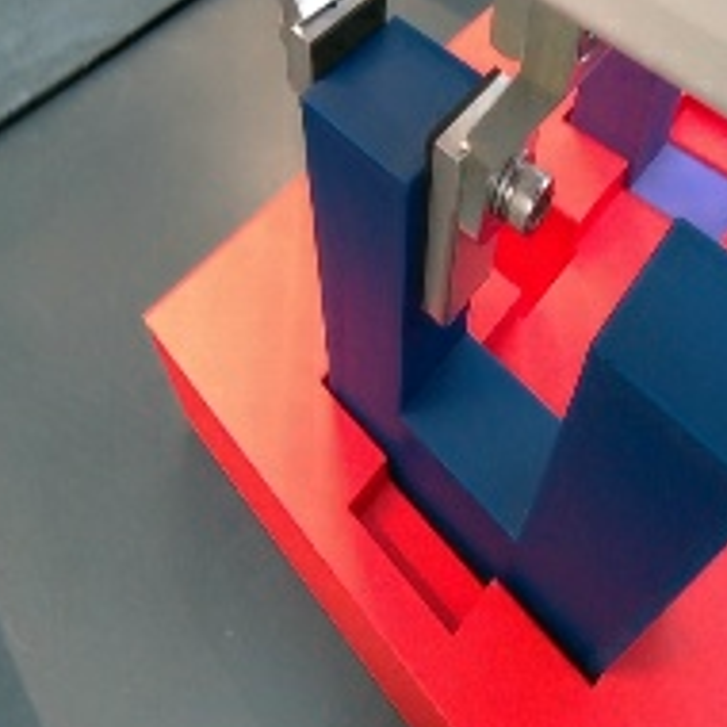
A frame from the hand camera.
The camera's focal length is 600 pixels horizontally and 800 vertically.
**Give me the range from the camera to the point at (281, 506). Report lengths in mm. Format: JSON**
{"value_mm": 185}

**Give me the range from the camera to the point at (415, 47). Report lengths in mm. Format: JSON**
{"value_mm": 139}

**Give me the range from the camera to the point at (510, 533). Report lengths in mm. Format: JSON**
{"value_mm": 159}

